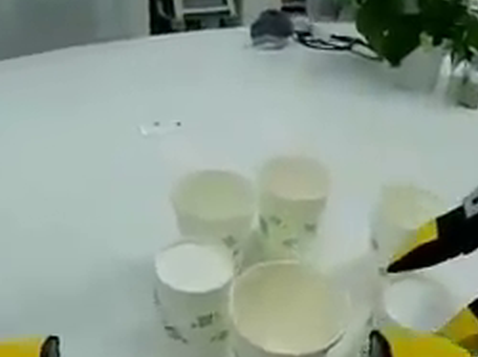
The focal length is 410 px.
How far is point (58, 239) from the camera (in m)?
0.409
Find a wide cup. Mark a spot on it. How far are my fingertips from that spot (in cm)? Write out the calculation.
Where the fingertips would meet: at (206, 307), depth ≈ 12.4 cm
Wide cup: at (213, 199), depth ≈ 33.6 cm
Forward = object depth − fingertip depth = 33.6 − 12.4 = 21.2 cm
Right of the fingertips ≈ 0.2 cm
Down from the fingertips ≈ -1.0 cm
Straight-line distance = √(forward² + right² + down²) = √(21.2² + 0.2² + (-1.0)²) = 21.2 cm
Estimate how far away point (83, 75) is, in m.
0.889
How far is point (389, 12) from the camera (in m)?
0.761
